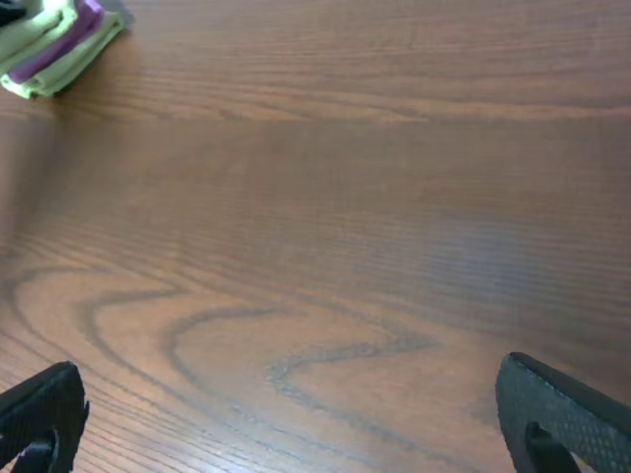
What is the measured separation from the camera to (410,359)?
0.924 feet

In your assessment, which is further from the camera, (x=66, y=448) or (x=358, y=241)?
(x=358, y=241)

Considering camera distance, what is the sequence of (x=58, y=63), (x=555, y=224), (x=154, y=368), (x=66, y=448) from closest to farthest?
(x=66, y=448), (x=555, y=224), (x=154, y=368), (x=58, y=63)

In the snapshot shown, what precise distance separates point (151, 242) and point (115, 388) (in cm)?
12.8

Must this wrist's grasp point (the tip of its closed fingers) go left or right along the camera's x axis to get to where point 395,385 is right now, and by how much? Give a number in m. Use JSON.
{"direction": "right", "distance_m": 0.058}

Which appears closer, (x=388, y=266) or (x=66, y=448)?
(x=66, y=448)

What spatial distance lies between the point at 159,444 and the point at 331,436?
0.419ft

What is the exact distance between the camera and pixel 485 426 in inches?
10.03

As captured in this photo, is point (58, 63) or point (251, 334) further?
point (58, 63)

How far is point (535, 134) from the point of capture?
32.8 centimetres

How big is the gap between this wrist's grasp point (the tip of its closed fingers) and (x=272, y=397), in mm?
214

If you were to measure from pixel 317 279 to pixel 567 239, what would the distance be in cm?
16.8

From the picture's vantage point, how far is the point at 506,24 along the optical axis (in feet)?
1.250

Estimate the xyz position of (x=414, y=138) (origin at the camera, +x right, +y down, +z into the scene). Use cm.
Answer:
(8.0, -8.0, 35.5)

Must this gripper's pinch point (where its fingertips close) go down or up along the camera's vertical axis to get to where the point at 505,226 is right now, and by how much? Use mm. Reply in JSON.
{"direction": "up", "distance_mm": 41}

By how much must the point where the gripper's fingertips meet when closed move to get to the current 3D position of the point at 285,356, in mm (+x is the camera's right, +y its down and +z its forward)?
(-13, 51, 209)

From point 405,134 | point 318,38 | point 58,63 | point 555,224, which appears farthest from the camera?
point 58,63

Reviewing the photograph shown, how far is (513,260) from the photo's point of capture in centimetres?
29.2

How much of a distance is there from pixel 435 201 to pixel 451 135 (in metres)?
0.061

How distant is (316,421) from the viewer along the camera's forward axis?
0.279 m

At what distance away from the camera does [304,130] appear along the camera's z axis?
0.391 metres

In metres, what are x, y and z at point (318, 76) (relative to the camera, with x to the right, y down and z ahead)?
(0.003, -0.156, 0.416)

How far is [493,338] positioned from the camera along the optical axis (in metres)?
0.274

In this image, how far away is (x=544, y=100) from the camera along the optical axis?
1.107ft

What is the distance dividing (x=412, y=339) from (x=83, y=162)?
400 millimetres

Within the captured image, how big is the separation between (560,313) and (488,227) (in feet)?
0.228

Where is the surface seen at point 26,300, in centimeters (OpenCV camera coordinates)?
(-28.3, 6.3, 39.4)
